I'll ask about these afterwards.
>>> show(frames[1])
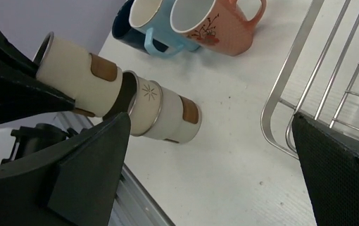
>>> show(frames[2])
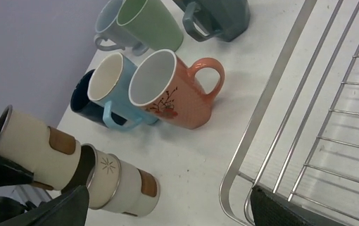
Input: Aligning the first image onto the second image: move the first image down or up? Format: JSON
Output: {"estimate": "down"}
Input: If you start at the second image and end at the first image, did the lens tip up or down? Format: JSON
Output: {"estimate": "down"}
